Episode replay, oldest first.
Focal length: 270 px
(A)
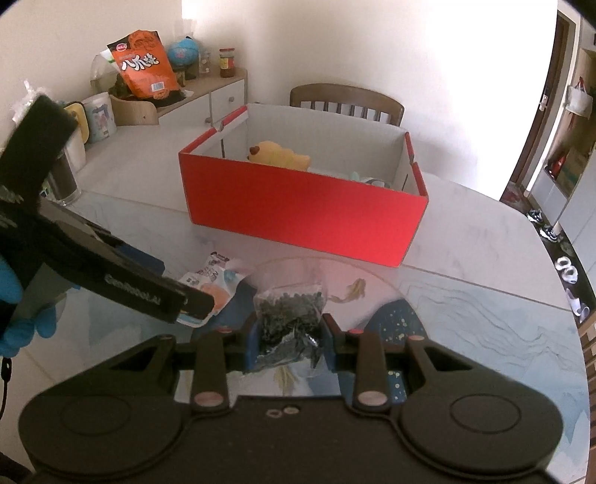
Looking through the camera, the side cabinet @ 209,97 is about 84.6 centimetres away.
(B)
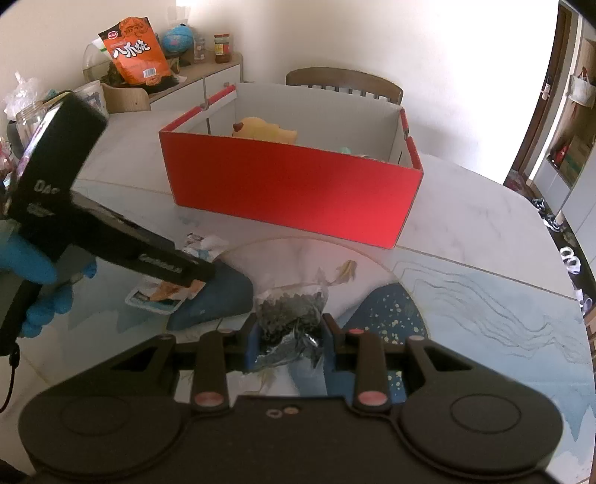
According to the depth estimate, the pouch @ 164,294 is 23.5 centimetres from the camera.
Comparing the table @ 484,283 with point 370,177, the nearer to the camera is point 370,177.
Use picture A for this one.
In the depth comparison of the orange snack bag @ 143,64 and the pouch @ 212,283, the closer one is the pouch.
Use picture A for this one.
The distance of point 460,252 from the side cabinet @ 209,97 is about 92.1 centimetres.
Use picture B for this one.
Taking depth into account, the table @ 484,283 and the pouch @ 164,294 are 35.7 centimetres apart.
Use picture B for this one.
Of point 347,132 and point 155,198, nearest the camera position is point 155,198.
